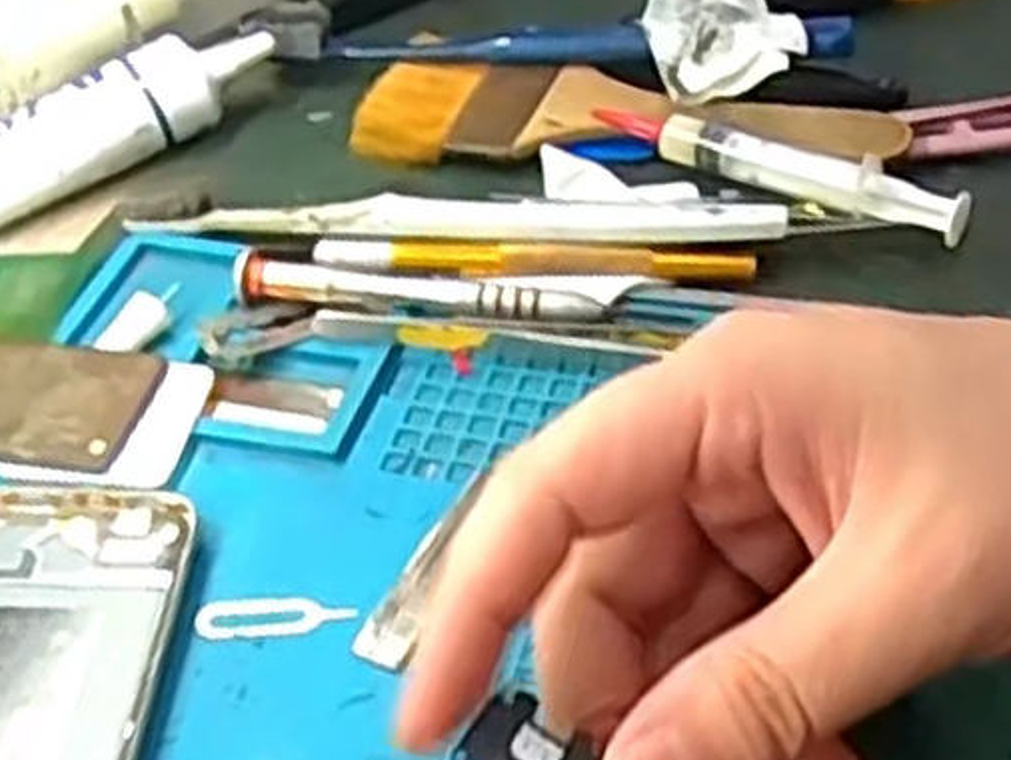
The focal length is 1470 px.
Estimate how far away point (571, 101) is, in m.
0.44
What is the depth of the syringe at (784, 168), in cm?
41.4
